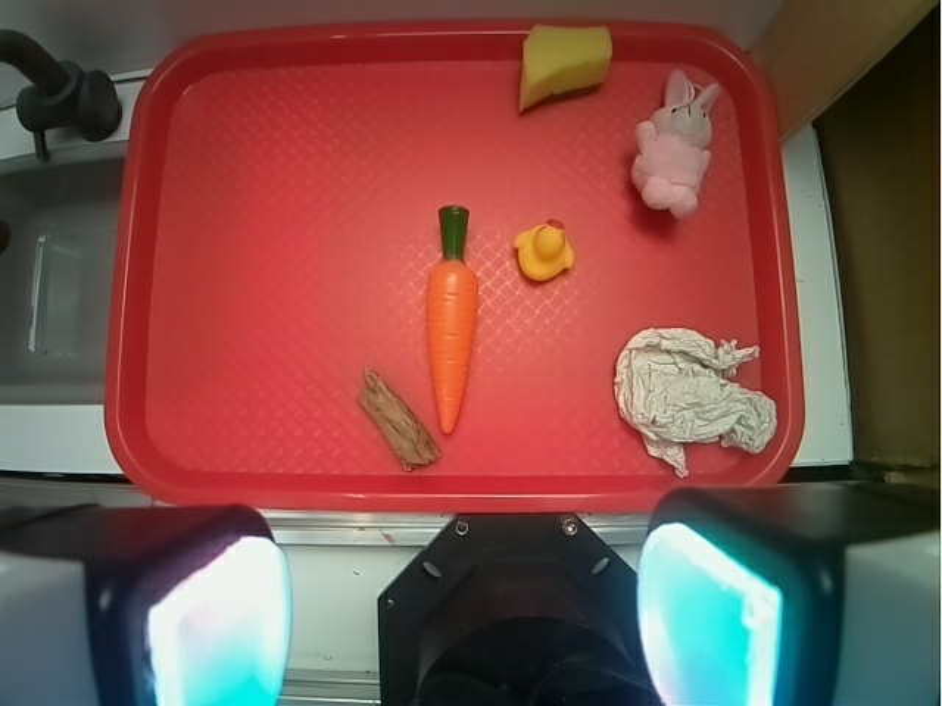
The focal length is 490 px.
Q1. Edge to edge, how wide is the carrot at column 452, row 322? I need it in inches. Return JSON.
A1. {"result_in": 1.1}

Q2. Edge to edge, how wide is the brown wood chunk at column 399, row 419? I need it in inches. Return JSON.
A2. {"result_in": 0.8}

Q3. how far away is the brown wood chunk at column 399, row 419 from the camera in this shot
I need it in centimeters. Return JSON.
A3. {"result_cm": 28.1}

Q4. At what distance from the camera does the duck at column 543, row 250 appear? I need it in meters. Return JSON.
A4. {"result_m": 0.280}

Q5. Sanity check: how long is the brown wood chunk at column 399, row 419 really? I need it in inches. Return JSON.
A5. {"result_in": 2.5}

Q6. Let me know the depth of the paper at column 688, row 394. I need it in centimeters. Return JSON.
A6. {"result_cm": 26.0}

